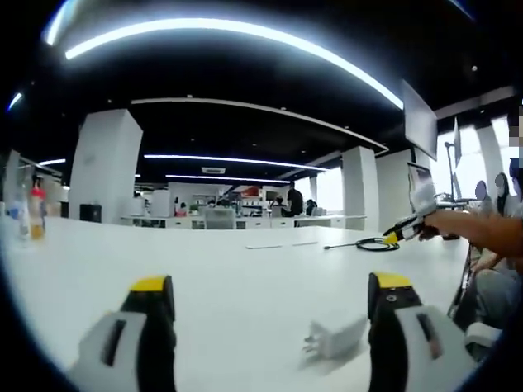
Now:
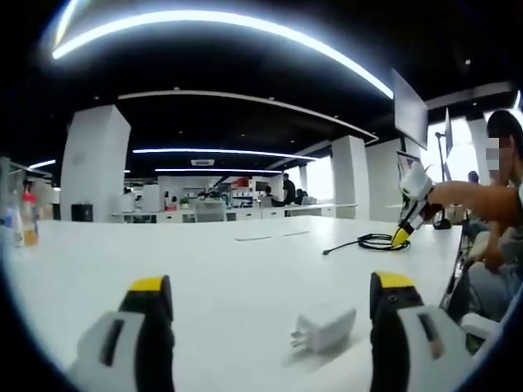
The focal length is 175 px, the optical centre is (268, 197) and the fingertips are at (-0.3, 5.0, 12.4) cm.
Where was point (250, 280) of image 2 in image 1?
[259, 287]
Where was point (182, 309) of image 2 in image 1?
[185, 312]
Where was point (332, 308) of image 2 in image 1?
[342, 316]
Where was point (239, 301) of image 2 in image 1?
[247, 307]
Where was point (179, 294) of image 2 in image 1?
[185, 297]
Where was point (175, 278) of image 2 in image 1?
[178, 281]
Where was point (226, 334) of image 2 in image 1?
[234, 339]
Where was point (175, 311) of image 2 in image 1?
[177, 311]
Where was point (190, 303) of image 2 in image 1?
[195, 306]
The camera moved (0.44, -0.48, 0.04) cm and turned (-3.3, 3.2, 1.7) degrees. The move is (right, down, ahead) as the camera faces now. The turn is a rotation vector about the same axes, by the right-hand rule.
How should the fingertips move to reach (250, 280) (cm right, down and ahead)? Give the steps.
In image 1: (259, 287)
Lens distortion: small
Corrected for the turn = (259, 287) rotated by (3.3, -3.2, -1.7) degrees = (252, 275)
Parallax in y = 275 − 280 = -5 px, too small to triangulate
Estimated depth ≈ 27.5 cm
Right of the camera ≈ -3.0 cm
Down from the camera ≈ 14.3 cm
Offset = (right, down, depth) − fingertips = (-3.0, 14.3, 27.5) − (-0.3, 5.0, 12.4) = (-2.7, 9.3, 15.1) cm
Would the fingertips close on that exact spot? no
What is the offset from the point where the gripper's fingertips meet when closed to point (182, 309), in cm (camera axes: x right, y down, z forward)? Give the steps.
In image 1: (185, 312)
Lens distortion: too large to triangulate
Estimated depth ≈ 16.7 cm
Right of the camera ≈ -10.9 cm
Down from the camera ≈ 14.3 cm
Offset = (right, down, depth) − fingertips = (-10.9, 14.3, 16.7) − (-0.3, 5.0, 12.4) = (-10.6, 9.3, 4.3) cm
Would the fingertips close on that exact spot? no
